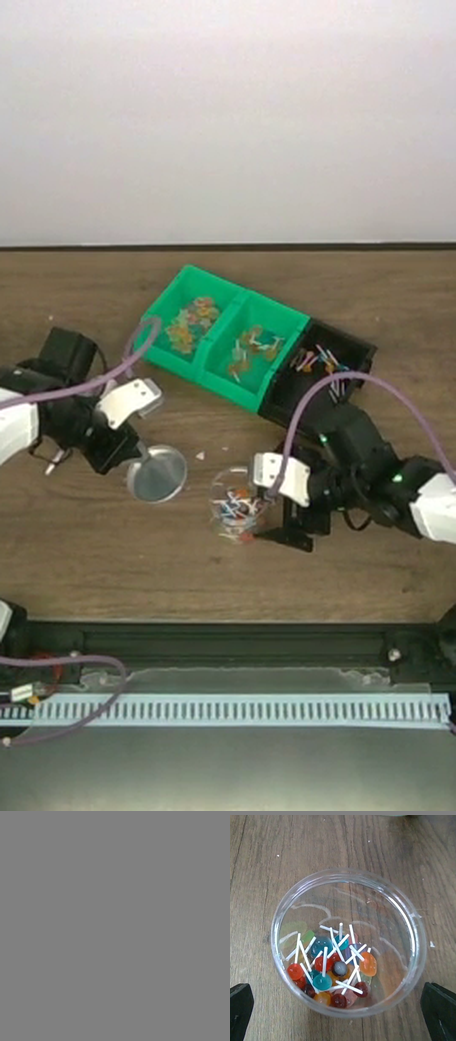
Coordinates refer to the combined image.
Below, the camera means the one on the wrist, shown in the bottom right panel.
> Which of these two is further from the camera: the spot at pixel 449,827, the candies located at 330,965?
spot at pixel 449,827
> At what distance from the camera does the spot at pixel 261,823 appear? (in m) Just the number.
0.243
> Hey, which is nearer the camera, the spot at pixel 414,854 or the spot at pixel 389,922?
spot at pixel 389,922
